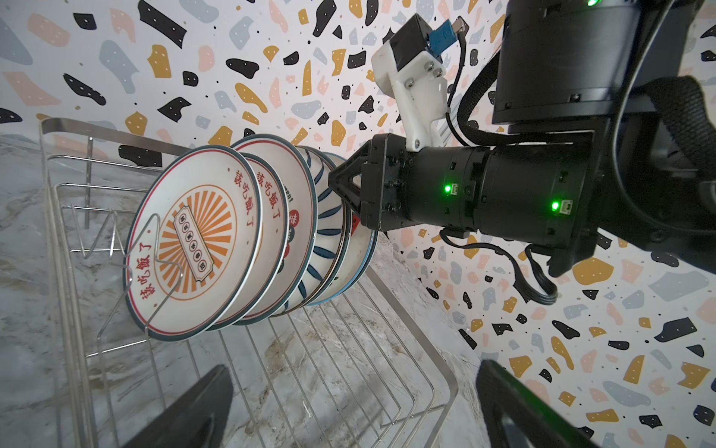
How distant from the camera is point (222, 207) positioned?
25.3cm

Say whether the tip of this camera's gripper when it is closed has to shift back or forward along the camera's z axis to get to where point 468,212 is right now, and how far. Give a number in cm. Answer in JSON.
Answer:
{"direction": "forward", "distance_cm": 7.2}

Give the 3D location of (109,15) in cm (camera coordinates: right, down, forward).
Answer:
(-30.7, -26.0, 31.7)

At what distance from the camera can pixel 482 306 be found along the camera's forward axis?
2.278 feet

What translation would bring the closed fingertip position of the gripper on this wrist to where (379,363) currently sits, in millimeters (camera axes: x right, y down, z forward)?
(43, 143, 317)

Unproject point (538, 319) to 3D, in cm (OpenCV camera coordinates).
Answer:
(45.3, 19.0, 61.3)

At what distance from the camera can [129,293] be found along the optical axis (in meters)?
0.256

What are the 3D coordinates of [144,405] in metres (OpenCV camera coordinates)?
(-0.181, 0.137, 0.217)

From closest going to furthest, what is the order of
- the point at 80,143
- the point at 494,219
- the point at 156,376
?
the point at 494,219 < the point at 156,376 < the point at 80,143

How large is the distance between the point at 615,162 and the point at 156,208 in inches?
15.28

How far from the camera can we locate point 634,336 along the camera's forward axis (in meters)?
0.513

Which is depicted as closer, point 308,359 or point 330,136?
point 308,359

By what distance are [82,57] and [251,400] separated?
45.6 centimetres

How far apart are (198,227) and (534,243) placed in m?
0.291

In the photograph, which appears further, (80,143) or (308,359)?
(80,143)

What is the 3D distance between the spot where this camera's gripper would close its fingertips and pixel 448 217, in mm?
123

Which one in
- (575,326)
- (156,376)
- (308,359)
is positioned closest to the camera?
(156,376)

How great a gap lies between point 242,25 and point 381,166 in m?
0.386

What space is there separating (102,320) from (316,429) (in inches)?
9.53

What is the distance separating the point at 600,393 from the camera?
0.535 metres

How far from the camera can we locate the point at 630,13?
10.7cm

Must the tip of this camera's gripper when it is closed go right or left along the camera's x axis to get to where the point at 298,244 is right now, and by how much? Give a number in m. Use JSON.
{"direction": "left", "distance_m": 0.053}

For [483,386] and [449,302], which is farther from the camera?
[449,302]

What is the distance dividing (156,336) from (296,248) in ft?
0.473

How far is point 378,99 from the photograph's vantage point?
1.967 feet

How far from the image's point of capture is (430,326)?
0.586m

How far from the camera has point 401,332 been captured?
0.502 metres
